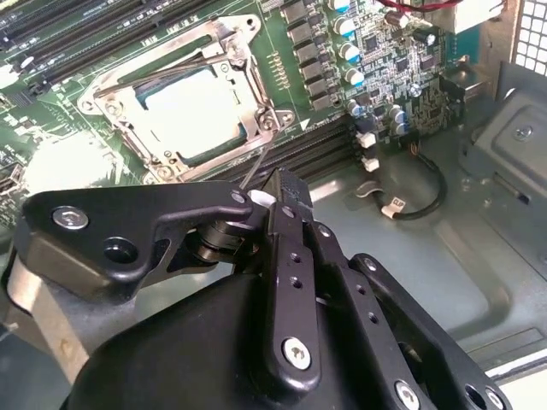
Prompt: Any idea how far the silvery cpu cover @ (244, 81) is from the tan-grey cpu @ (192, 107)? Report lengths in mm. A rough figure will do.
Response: ~31 mm

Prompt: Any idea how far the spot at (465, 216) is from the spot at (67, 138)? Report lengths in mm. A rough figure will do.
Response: ~227 mm

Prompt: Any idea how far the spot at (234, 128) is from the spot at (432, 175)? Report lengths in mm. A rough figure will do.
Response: ~129 mm

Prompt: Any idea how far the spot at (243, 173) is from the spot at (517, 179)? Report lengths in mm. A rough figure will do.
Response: ~153 mm

